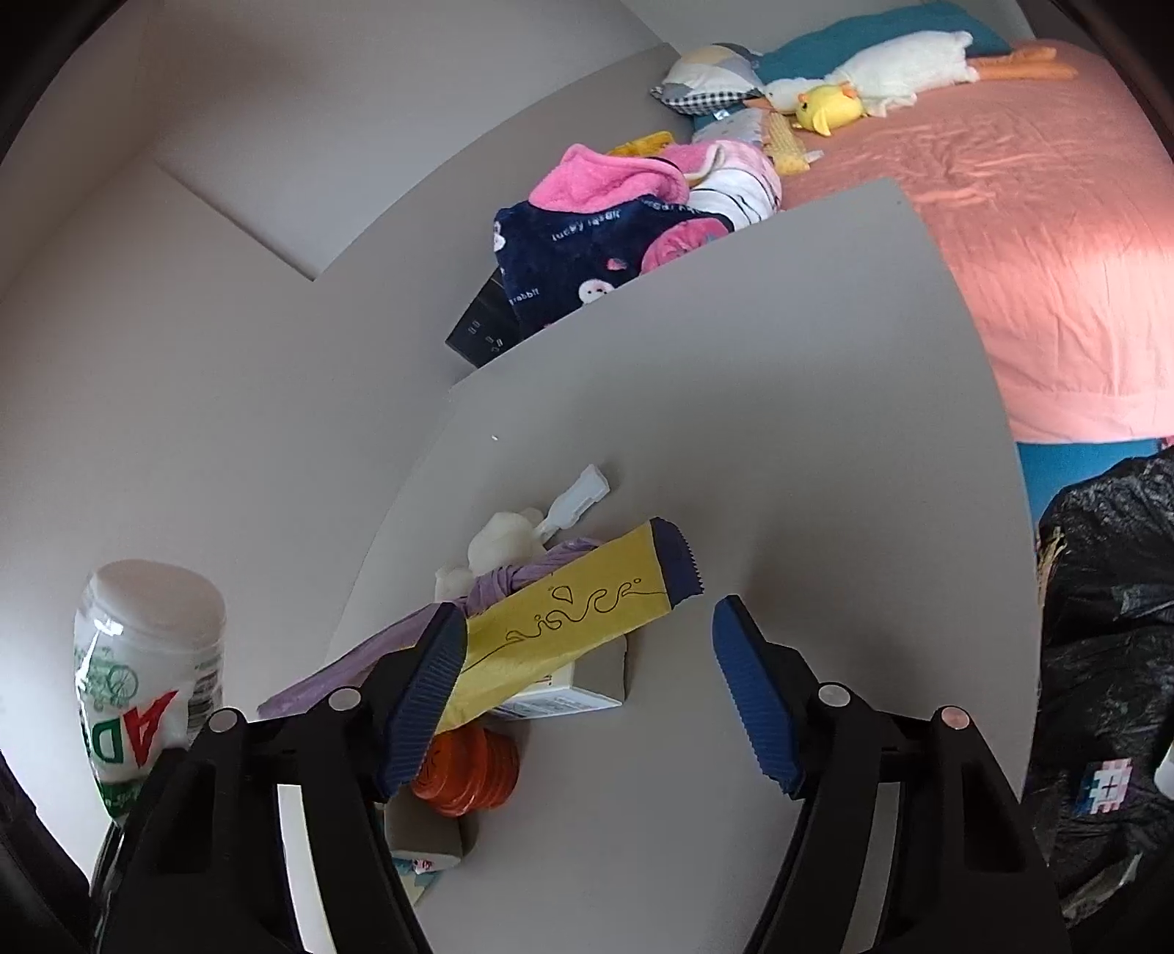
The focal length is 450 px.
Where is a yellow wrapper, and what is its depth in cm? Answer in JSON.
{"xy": [605, 594], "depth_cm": 11.3}
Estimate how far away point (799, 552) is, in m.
0.126
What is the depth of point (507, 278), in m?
0.512
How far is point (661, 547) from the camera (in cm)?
11.6
